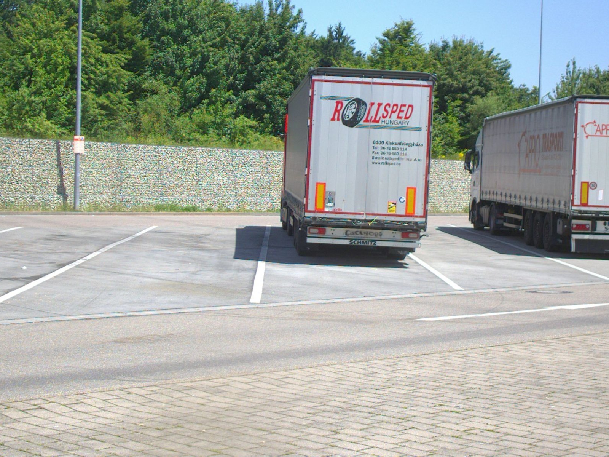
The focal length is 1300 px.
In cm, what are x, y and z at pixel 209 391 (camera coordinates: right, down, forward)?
(-67, 114, 918)

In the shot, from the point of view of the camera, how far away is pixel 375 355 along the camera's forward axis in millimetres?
12370

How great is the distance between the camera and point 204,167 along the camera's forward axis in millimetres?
53088

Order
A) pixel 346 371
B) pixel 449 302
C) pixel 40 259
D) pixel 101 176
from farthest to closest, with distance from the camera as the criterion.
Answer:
pixel 101 176
pixel 40 259
pixel 449 302
pixel 346 371

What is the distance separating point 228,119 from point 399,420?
4955 cm

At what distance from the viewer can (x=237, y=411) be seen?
27.6ft

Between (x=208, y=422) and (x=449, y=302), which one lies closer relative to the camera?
(x=208, y=422)

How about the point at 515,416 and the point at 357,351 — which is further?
the point at 357,351

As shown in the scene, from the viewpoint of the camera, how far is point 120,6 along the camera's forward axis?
5585 cm

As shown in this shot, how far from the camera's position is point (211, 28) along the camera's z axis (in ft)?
190

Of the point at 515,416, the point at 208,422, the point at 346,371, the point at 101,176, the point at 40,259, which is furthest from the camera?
the point at 101,176

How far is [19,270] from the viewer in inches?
891

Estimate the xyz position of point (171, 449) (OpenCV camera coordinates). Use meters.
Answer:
(-0.74, 1.22, 7.24)

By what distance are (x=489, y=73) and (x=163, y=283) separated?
52.2m

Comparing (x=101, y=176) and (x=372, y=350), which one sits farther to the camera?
(x=101, y=176)

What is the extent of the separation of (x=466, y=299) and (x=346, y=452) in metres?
13.4

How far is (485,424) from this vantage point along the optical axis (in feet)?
27.0

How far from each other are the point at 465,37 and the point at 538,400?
216ft

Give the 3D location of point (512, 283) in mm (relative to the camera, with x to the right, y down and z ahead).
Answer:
(3829, 1016, 24126)

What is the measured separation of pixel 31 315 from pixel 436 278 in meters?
9.94

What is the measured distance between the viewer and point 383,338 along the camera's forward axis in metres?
14.1

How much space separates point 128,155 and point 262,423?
42860 millimetres

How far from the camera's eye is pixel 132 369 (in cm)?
1111
